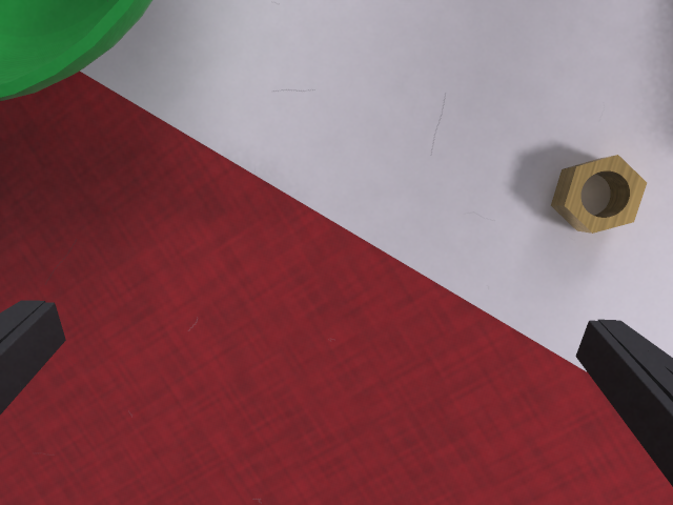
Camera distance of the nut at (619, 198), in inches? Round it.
5 in

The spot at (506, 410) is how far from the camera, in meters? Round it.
0.14 m

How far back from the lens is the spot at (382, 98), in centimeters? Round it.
13 cm

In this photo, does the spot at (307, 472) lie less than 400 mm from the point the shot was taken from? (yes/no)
yes

